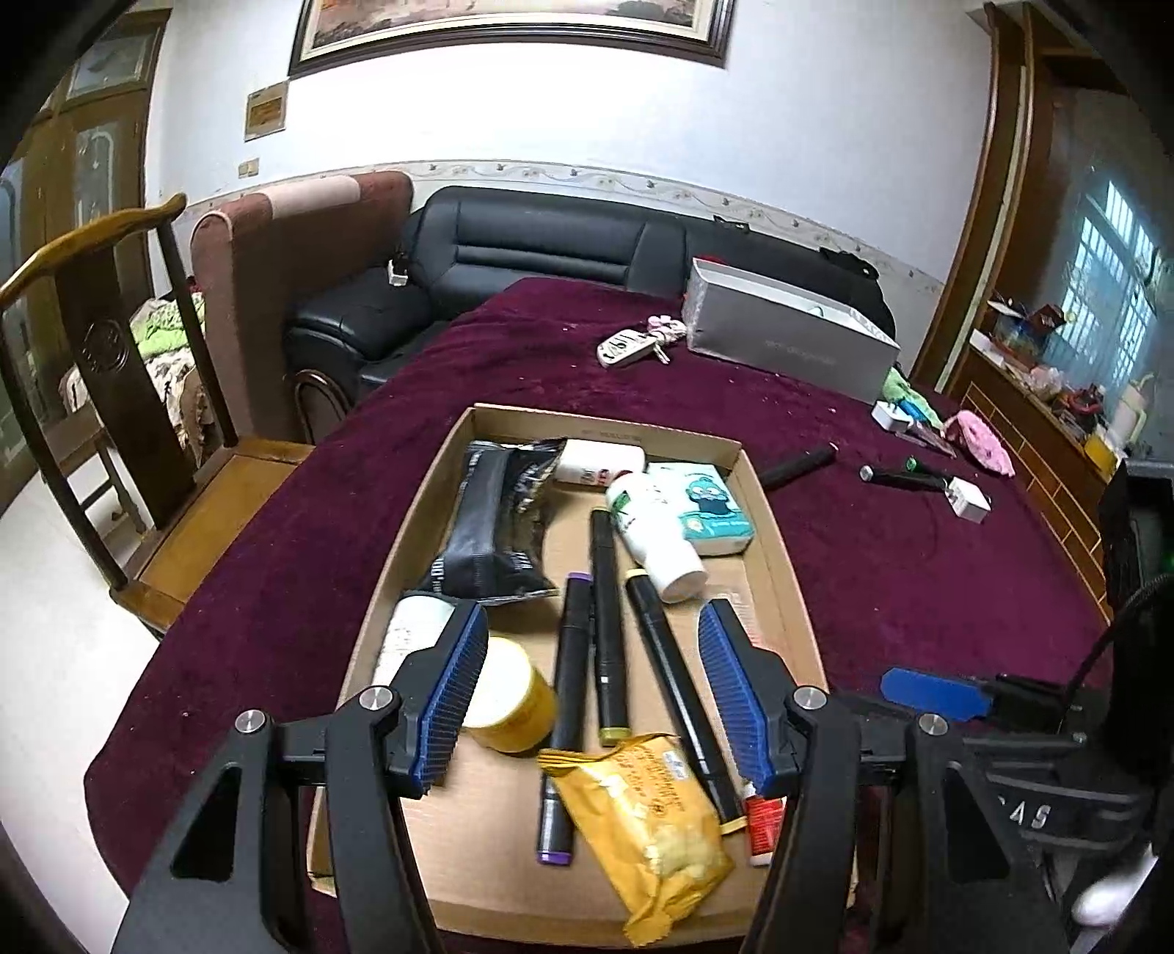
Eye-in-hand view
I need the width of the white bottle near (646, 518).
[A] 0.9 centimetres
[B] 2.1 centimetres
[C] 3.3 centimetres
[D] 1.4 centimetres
[C] 3.3 centimetres
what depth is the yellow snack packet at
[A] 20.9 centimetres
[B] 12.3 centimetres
[B] 12.3 centimetres
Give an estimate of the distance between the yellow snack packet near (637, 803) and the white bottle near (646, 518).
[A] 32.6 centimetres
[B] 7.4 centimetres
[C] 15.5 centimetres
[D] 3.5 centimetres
[C] 15.5 centimetres
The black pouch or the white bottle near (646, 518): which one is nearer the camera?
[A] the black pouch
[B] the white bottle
[A] the black pouch
